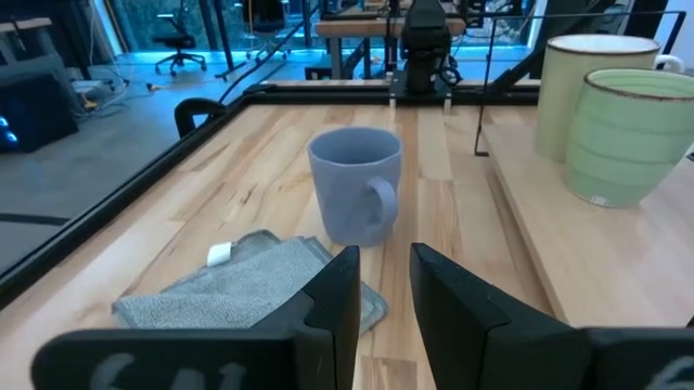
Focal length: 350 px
Give me the signed offset of the handle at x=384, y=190 from the camera along each of the axes x right, y down, z forward, in centimetres.
[2.8, -0.7, 29.5]
Using the camera axes x right, y down, z forward, what are the x, y, z coordinates of the blue-grey mug in centimetres?
[0.5, -4.8, 37.4]
